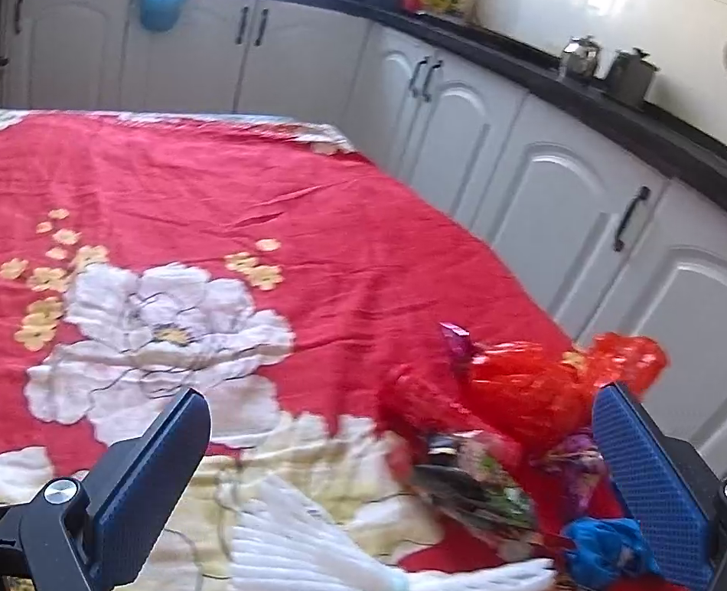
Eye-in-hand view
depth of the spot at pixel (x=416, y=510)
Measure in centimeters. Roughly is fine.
~23 centimeters
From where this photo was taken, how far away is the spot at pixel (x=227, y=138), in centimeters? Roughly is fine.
~55 centimeters
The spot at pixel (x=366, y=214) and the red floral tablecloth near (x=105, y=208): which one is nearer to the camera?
the red floral tablecloth near (x=105, y=208)
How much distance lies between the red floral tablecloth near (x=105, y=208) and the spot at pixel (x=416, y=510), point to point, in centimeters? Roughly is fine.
~33 centimeters
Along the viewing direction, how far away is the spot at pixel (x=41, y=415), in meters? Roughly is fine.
~0.20 meters
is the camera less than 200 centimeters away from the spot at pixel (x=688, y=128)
yep
